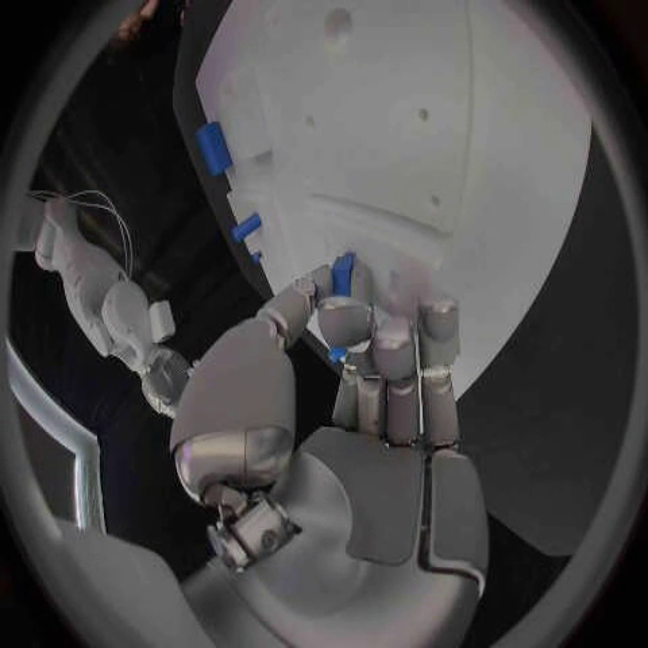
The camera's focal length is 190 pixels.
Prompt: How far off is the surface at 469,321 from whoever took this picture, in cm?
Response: Looks like 9.5 centimetres.

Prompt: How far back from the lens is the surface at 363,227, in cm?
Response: The depth is 11.3 centimetres.

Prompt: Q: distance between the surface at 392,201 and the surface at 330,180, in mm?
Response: I'd say 44 millimetres.

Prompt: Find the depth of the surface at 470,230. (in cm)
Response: About 6.8 centimetres from the camera.

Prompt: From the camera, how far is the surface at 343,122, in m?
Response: 0.074 metres or so.

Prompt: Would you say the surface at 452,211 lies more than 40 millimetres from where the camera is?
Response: yes

